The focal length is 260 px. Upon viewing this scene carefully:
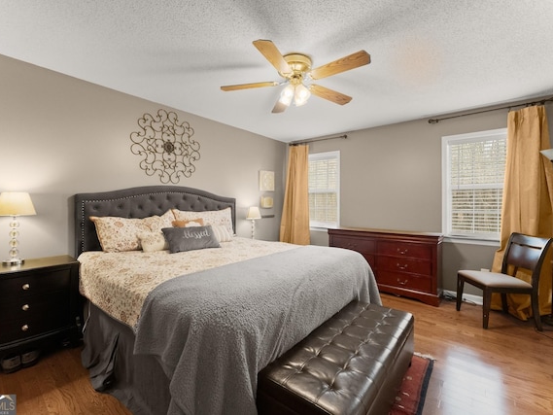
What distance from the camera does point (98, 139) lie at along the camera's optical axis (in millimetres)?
2691

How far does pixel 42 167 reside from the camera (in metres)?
2.33

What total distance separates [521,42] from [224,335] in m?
2.86

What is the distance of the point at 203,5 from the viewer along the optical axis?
161cm

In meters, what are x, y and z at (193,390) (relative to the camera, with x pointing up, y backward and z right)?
(-0.78, -1.10, -0.36)

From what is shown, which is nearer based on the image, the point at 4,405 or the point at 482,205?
the point at 4,405

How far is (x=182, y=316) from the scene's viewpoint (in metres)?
1.21

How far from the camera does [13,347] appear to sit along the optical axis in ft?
6.08

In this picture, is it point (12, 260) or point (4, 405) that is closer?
point (4, 405)

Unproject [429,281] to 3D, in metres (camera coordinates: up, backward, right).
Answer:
(-0.92, -3.34, 1.90)

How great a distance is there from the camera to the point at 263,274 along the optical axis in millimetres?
1688

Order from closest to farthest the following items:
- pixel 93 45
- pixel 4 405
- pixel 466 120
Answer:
pixel 4 405, pixel 93 45, pixel 466 120

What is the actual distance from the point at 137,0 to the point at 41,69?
1520 mm

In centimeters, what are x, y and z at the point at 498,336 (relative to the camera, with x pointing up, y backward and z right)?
(-123, -257, 210)

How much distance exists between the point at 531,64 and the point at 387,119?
1.59m

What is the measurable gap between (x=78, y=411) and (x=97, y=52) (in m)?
2.60

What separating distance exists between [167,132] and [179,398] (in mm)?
2979

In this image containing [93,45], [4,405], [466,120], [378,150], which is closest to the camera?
[4,405]

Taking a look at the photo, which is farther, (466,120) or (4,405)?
(466,120)

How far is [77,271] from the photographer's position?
2.18 metres

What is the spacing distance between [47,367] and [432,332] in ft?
11.1

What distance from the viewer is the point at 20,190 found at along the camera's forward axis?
2208 millimetres

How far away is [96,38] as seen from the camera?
1.91 metres
